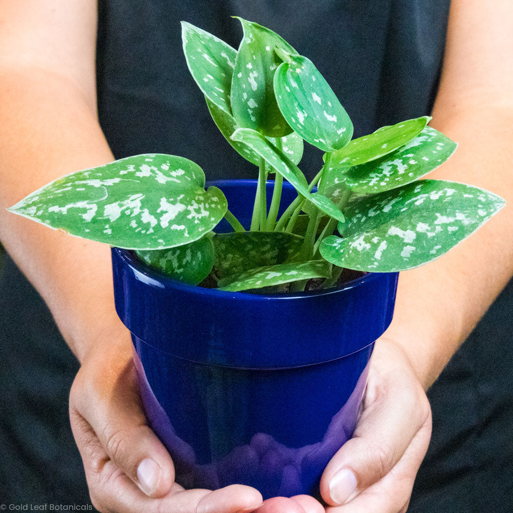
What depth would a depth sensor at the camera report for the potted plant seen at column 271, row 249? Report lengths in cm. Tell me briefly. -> About 34 centimetres.
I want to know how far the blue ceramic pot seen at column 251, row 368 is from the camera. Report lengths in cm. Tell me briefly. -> Looks like 32 centimetres.
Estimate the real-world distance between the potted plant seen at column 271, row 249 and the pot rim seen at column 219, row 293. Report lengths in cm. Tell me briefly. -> ~4 centimetres
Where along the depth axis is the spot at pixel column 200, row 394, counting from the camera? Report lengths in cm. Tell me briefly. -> Approximately 34 centimetres.
